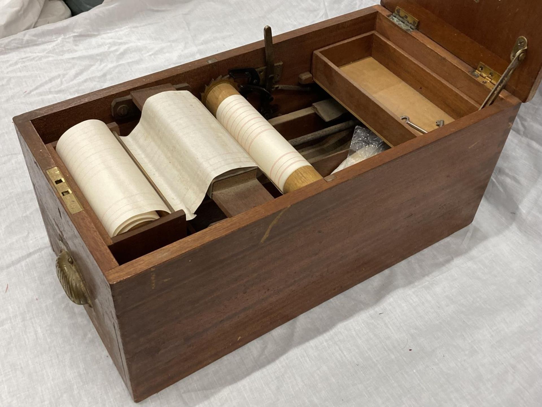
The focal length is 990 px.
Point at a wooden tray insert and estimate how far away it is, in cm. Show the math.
Position in the image: (387, 86)
Endpoints: (314, 54), (468, 114)
Span in pixels = √((468 − 314)² + (114 − 54)²) = 165 px
Physical span ≈ 24.7 cm
Distance = focal length × physical span / span in pixels = 990 × 24.7 / 165 = 148.2 cm
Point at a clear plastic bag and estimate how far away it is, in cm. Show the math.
Position in the image: (362, 147)
Endpoints: (332, 173), (376, 135)
Span in pixels = √((376 − 332)² + (173 − 135)²) = 58 px
Physical span ≈ 8.8 cm
Distance = focal length × physical span / span in pixels = 990 × 8.8 / 58 = 150.2 cm
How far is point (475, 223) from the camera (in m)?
1.557
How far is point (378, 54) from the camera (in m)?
1.535
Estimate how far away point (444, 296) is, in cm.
145.0
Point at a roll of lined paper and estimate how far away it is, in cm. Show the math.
Position in the image: (258, 138)
Endpoints: (209, 86), (304, 185)
Span in pixels = √((304 − 209)² + (185 − 86)²) = 137 px
Physical span ≈ 18.7 cm
Distance = focal length × physical span / span in pixels = 990 × 18.7 / 137 = 135.1 cm
